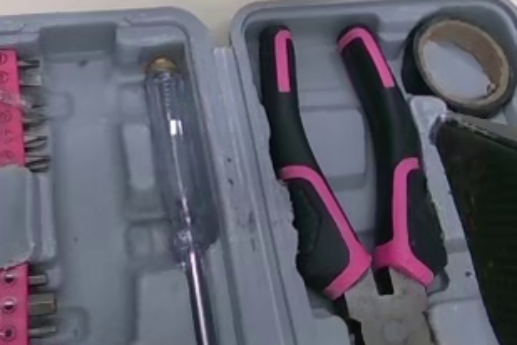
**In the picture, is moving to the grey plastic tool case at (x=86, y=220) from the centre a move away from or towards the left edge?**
Towards

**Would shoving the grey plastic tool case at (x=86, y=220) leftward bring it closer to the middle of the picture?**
No

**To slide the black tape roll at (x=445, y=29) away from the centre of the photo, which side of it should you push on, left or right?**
Left

